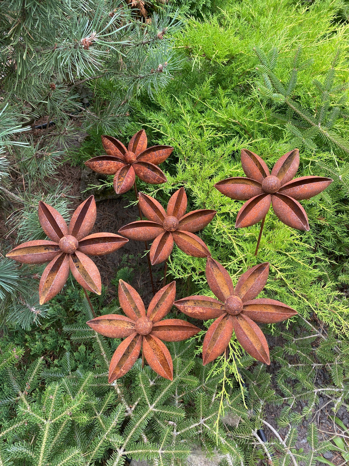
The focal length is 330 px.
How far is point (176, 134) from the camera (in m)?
0.76
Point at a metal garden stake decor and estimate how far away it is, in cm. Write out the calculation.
Location: (132, 166)
Opposite edges: (117, 139), (153, 294)
Size in pixels = √((153 − 117)² + (294 − 139)²) = 159 px
Real size ≈ 27.2 cm
Depth = focal length × real size / size in pixels = 330 × 27.2 / 159 = 56.5 cm
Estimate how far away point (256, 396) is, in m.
0.77
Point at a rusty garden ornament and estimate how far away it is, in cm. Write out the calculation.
Location: (235, 311)
Opposite edges: (188, 296), (267, 343)
Size in pixels = √((267 − 188)² + (343 − 296)²) = 92 px
Real size ≈ 13.2 cm
Depth = focal length × real size / size in pixels = 330 × 13.2 / 92 = 47.3 cm
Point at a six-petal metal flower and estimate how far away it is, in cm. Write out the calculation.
Location: (67, 249)
Opposite edges: (38, 286), (95, 219)
Size in pixels = √((95 − 38)² + (286 − 219)²) = 88 px
Real size ≈ 13.0 cm
Depth = focal length × real size / size in pixels = 330 × 13.0 / 88 = 48.8 cm
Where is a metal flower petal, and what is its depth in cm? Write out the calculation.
Location: (305, 187)
Opposite edges: (278, 192), (332, 182)
Size in pixels = √((332 − 278)² + (192 − 182)²) = 55 px
Real size ≈ 8.2 cm
Depth = focal length × real size / size in pixels = 330 × 8.2 / 55 = 49.2 cm
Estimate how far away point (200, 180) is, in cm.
73.6
